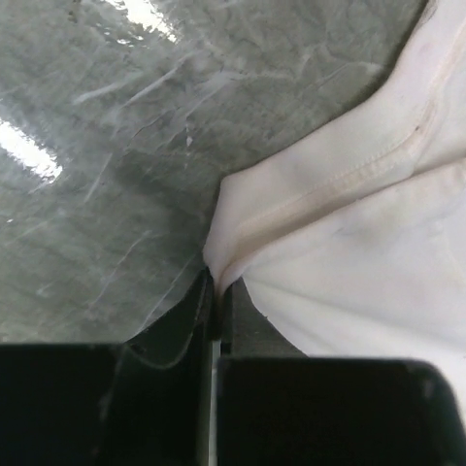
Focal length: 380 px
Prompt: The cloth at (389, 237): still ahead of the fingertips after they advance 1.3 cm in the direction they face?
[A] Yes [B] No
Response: A

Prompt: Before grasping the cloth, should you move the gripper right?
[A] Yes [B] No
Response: A

